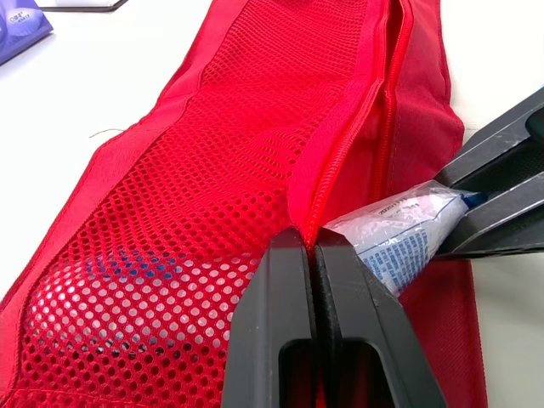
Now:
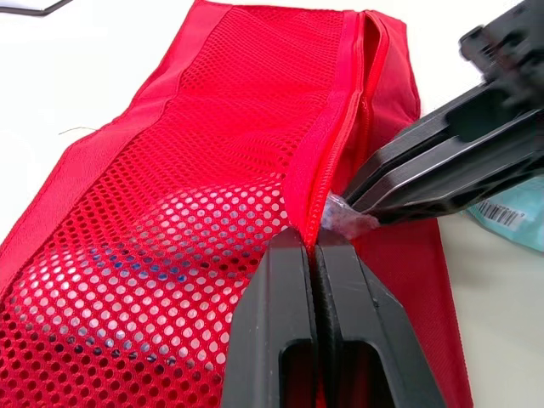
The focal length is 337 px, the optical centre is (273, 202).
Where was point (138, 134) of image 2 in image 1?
[160, 135]
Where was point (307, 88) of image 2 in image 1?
[323, 79]
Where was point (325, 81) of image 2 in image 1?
[342, 70]
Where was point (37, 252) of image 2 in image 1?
[63, 252]
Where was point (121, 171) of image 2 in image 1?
[143, 173]
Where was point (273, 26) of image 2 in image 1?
[293, 14]
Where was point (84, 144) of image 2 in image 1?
[110, 147]
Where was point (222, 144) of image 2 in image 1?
[234, 143]
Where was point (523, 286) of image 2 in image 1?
out of view
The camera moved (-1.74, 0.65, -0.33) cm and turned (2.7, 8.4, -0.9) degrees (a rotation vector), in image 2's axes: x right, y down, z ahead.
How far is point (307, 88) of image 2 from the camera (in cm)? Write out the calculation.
In image 1: (323, 79)
Lens distortion: small
Without the rotation = (323, 79) rotated by (-2.7, -8.4, 0.9) degrees = (275, 98)
Disparity in x = 275 - 307 = -32 px
Pixels from centre = 275 - 273 = 2 px
Depth = (focal length * move right - pixels from centre * move ahead) / disparity = (337 * (-1.74) - 2 * (-0.33)) / (-32) = (-586.38 - (-0.66)) / (-32) = -585.72 / (-32) = 18.3 cm
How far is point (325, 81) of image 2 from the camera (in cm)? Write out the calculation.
In image 1: (342, 70)
Lens distortion: small
Without the rotation = (342, 70) rotated by (-2.7, -8.4, 0.9) degrees = (293, 91)
Disparity in x = 293 - 325 = -32 px
Pixels from centre = 293 - 273 = 20 px
Depth = (focal length * move right - pixels from centre * move ahead) / disparity = (337 * (-1.74) - 20 * (-0.33)) / (-32) = (-586.38 - (-6.6)) / (-32) = -579.78 / (-32) = 18.1 cm
